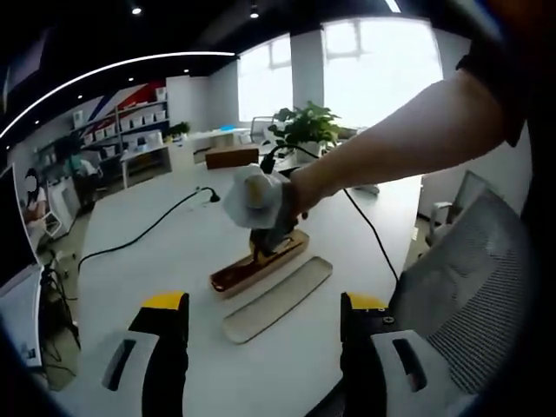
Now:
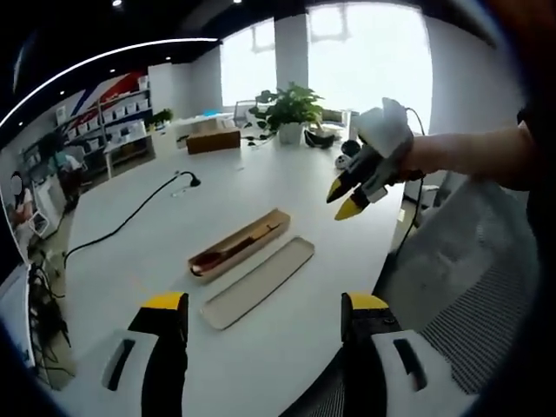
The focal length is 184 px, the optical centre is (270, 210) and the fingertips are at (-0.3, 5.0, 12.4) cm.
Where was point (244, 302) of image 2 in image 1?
[263, 318]
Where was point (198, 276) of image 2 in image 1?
[218, 291]
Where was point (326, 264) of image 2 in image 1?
[342, 283]
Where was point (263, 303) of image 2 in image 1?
[282, 320]
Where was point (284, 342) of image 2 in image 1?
[300, 357]
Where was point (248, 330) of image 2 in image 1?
[265, 345]
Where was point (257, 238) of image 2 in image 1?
[276, 256]
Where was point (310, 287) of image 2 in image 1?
[327, 305]
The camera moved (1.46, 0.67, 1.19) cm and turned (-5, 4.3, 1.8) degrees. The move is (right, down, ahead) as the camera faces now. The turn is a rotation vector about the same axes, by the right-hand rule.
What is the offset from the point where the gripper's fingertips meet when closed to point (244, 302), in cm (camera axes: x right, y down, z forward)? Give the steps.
Match in image 1: (263, 318)
Lens distortion: too large to triangulate
Depth by eye ≈ 26.4 cm
Right of the camera ≈ -4.1 cm
Down from the camera ≈ 14.5 cm
From the fingertips = (right, down, depth) - fingertips = (-4.1, 14.5, 26.4) - (-0.3, 5.0, 12.4) = (-3.8, 9.5, 14.0) cm
Between the fingers? no
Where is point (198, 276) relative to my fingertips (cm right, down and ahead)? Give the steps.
Match in image 1: (218, 291)
Lens distortion: small
With the camera's turn undone = (218, 291) rotated by (5, -4.3, -1.8) degrees = (207, 276)
Parallax in x = 207 - 198 = 9 px, too small to triangulate
Depth by eye ≈ 27.8 cm
Right of the camera ≈ -12.0 cm
Down from the camera ≈ 11.1 cm
From the fingertips = (right, down, depth) - fingertips = (-12.0, 11.1, 27.8) - (-0.3, 5.0, 12.4) = (-11.7, 6.1, 15.4) cm
Between the fingers? no
